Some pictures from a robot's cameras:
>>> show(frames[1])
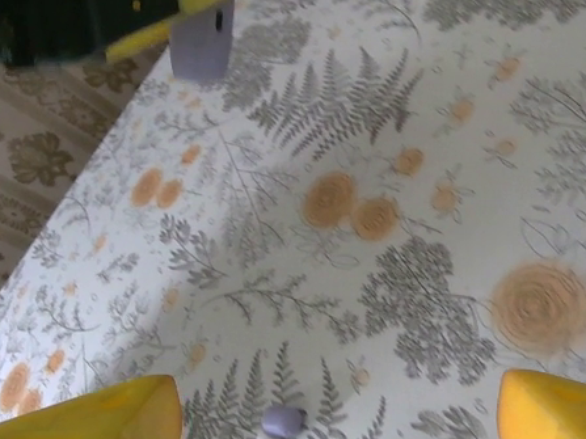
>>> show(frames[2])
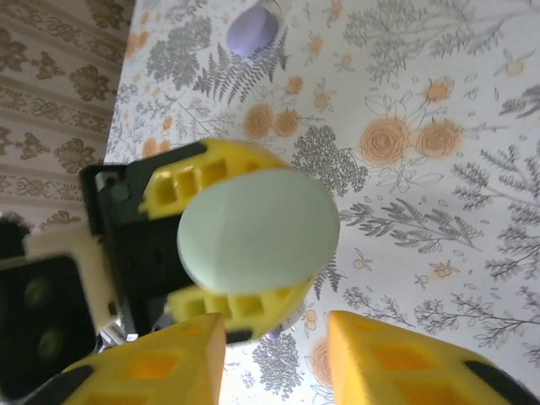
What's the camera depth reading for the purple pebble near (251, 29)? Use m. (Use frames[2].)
Estimated at 0.351 m.

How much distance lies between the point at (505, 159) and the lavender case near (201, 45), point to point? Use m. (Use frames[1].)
I'd say 0.163 m.

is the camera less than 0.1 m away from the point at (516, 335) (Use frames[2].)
No.

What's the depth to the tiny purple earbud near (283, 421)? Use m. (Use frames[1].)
Depth: 0.261 m.

